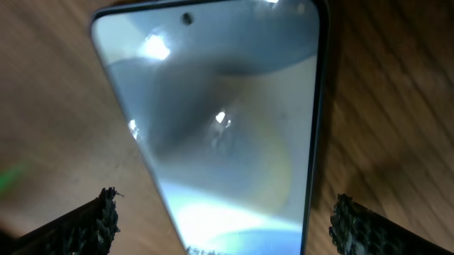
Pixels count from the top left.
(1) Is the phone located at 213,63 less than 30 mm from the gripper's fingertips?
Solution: No
